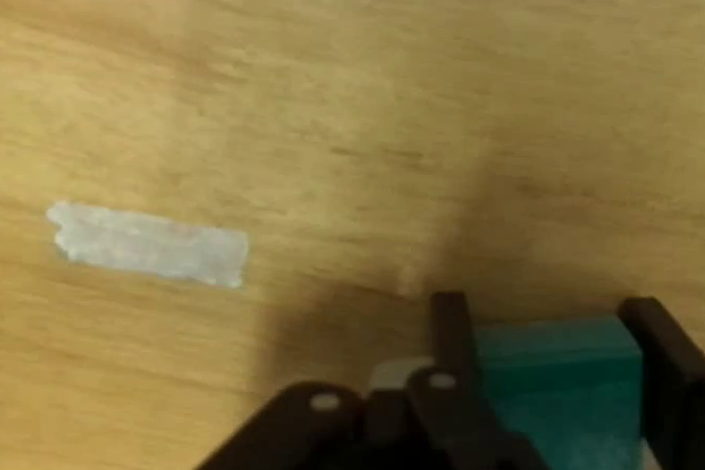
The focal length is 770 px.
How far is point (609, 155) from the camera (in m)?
0.156
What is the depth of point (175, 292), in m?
0.164
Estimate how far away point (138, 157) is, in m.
0.156
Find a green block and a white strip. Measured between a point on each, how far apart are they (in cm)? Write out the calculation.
Green block: at (563, 369), depth ~ 14.2 cm
White strip: at (118, 239), depth ~ 16.1 cm
Offset across the image ~ 9.2 cm
Depth offset = 16.1 - 14.2 = 1.9 cm
Total distance = sqrt(offset across the image**2 + depth offset**2) = sqrt(9.2**2 + 1.9**2) = 9.4 cm
